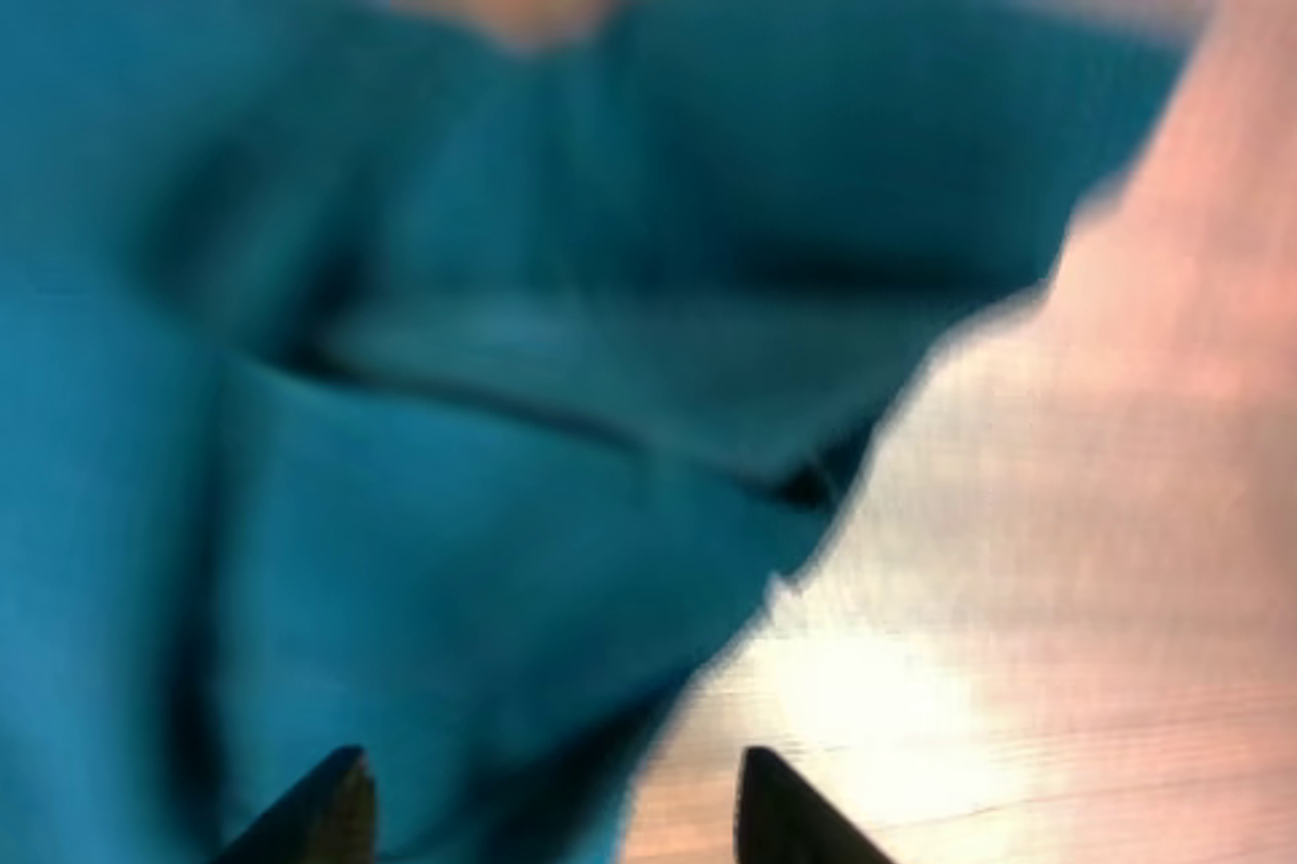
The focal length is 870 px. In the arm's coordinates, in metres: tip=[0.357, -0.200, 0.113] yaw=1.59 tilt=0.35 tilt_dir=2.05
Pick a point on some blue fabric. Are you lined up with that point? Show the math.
Blue fabric: pixel (298, 338)
Going straight down, the gripper lands at: (397, 475)
Error right in the picture: about -0.020 m
Error up in the picture: about 0.033 m
Picture right, in the arm's axes = (cos(yaw), sin(yaw)) = (cos(1.59), sin(1.59)) = (-0.019, 1.000)
Picture up, in the arm's axes = (-sin(yaw), cos(yaw)) = (-1.000, -0.019)
Move = error right * picture right + error up * picture up = -0.020 * (-0.019, 1.000) + 0.033 * (-1.000, -0.019) = (-0.033, -0.021) m
New position = tip + move = (0.357, -0.200) + (-0.033, -0.021) = (0.324, -0.221) m
Distance to move = sqrt((-0.033)^2 + (-0.021)^2) = 0.039 m
Lined up (within 0.02 m)? 0.039 >= 0.02, so no
